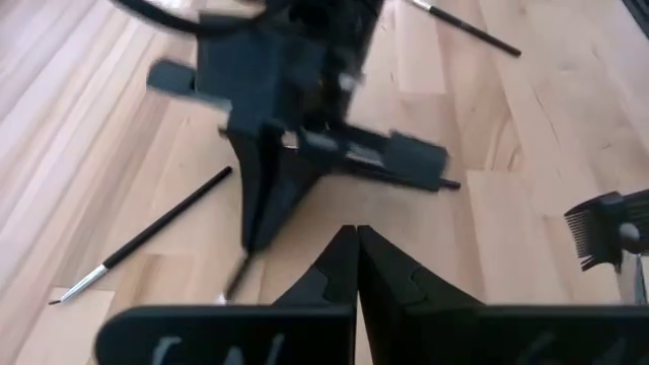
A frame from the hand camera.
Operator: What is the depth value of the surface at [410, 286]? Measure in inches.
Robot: ~2.6 in
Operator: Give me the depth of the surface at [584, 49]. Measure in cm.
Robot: ~31.2 cm
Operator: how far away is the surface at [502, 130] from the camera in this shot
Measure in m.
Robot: ~0.264 m
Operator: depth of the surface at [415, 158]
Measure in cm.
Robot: ~17.4 cm
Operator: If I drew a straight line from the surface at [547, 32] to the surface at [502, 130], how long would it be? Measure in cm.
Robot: ~14.7 cm
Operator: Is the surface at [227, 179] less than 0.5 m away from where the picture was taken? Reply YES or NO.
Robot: YES
